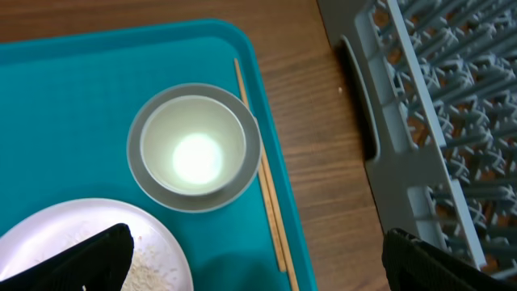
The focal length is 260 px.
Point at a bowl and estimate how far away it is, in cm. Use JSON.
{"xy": [246, 173], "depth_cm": 24.0}
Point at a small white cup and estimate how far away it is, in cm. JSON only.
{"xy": [192, 153], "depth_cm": 27.5}
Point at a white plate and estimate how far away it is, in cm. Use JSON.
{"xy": [157, 238], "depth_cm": 25.4}
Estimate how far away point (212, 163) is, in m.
0.276
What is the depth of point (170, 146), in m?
0.268
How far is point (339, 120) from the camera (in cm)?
32.0
